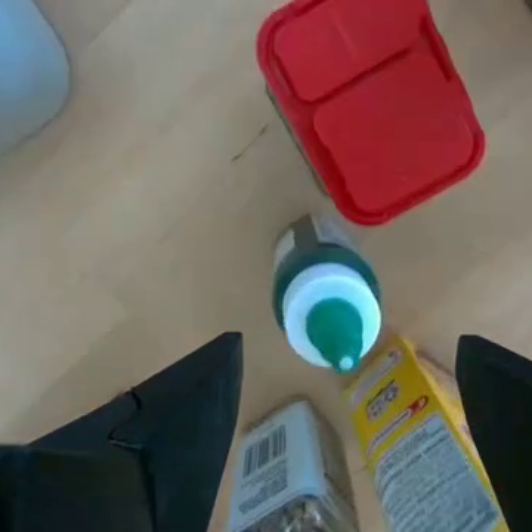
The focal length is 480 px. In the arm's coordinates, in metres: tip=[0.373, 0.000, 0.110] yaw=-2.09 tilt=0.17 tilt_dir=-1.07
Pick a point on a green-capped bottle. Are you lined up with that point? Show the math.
Green-capped bottle: pixel (330, 308)
Going straight down, the gripper lands at: (339, 335)
Offset right in the picture ≈ -0.001 m
Offset up in the picture ≈ 0.005 m
Picture right, in the arm's axes = (cos(yaw), sin(yaw)) = (cos(-2.09), sin(-2.09)) = (-0.496, -0.868)
Picture up, in the arm's axes = (-sin(yaw), cos(yaw)) = (0.868, -0.496)
Move = offset right · picture right + offset up · picture up = -0.001 · (-0.496, -0.868) + 0.005 · (0.868, -0.496) = (0.005, -0.002) m
Target = tip + move = (0.373, 0.000) + (0.005, -0.002) = (0.378, -0.002) m
Length of the move = √(0.005² + (-0.002)²) = 0.005 m
Lined up (within 0.02 m)? 0.005 < 0.02, so yes
